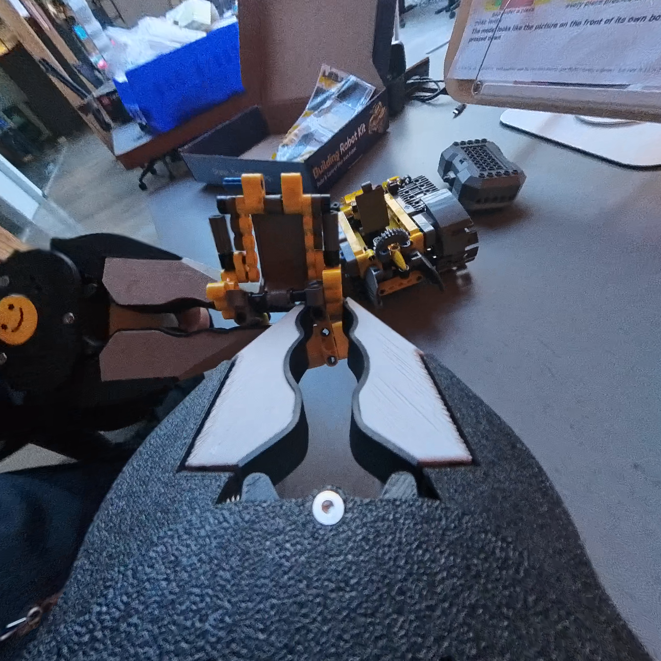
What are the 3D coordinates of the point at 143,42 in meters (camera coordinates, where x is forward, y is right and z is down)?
(0.564, -0.381, -0.586)

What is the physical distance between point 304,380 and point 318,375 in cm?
1.4

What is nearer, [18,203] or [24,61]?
[18,203]

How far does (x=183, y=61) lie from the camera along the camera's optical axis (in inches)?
21.69

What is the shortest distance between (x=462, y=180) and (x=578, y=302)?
161 mm

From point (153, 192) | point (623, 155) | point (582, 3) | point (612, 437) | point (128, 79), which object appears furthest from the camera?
point (153, 192)

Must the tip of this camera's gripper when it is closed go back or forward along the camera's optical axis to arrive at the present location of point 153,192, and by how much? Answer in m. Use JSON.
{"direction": "forward", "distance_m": 0.487}

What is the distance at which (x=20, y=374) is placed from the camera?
144 millimetres

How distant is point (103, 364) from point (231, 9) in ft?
15.05

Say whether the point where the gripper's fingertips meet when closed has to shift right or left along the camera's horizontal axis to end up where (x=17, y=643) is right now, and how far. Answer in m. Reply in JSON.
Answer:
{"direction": "left", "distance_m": 0.166}

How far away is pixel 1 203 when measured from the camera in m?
3.12

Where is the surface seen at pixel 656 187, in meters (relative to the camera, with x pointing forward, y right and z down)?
(0.263, 0.310, -0.136)

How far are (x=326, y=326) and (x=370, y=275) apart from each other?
0.11m

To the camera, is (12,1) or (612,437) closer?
(612,437)

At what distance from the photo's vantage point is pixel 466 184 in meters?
0.28

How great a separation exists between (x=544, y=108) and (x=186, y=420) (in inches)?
17.06

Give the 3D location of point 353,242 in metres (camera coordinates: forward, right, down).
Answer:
(0.243, 0.020, -0.077)

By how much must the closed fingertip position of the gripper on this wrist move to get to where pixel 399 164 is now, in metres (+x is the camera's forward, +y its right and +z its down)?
(0.266, 0.105, -0.237)

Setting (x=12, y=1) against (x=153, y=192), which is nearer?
(x=153, y=192)

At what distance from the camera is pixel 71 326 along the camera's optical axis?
14.4cm

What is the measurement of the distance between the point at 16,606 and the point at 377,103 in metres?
0.64

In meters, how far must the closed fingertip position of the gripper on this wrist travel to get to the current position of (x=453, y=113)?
0.50

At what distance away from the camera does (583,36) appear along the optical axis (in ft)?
0.83

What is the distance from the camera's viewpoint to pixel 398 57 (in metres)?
0.48

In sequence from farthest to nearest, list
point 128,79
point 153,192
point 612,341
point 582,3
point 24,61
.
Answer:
1. point 24,61
2. point 153,192
3. point 128,79
4. point 582,3
5. point 612,341

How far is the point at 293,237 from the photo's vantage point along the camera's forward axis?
12.6 cm

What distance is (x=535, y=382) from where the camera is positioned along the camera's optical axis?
0.19 meters
